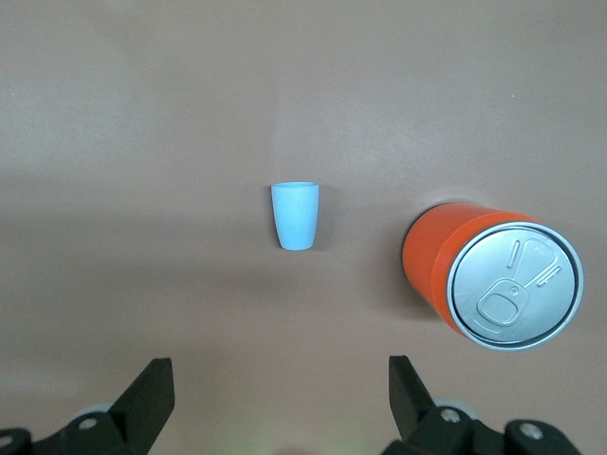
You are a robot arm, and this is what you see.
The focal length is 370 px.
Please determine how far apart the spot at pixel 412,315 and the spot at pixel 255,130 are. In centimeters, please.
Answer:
about 42.8 cm
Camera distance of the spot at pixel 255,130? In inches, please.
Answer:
about 24.5 in
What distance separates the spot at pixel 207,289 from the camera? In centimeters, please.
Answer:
about 67.1 cm
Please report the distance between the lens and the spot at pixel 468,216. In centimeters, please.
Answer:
about 50.2 cm
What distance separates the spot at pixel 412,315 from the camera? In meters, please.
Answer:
about 0.662 m
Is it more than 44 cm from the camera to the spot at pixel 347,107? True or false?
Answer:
true
